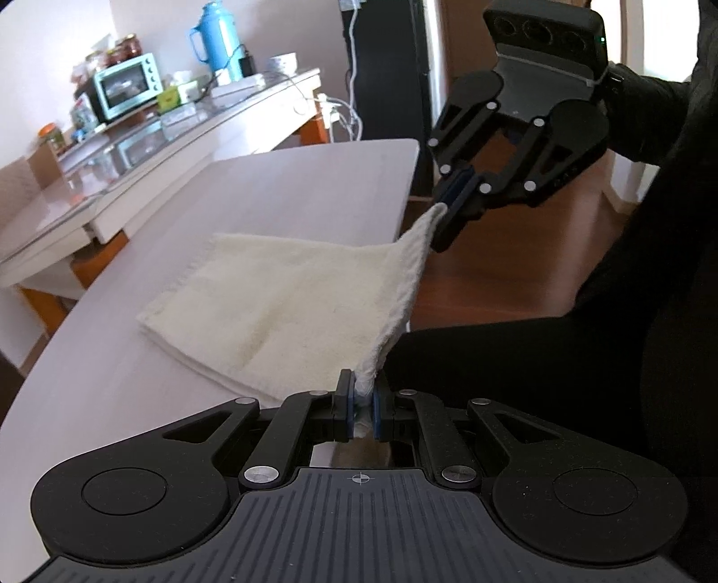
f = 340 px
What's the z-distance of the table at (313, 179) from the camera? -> About 43.2 cm
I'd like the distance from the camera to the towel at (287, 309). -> About 25.5 cm
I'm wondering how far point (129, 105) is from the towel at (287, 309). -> About 196.9 cm
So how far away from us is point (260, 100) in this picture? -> About 68.0 cm
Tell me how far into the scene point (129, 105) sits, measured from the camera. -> About 133.5 cm
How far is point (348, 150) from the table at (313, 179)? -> About 10.0 cm
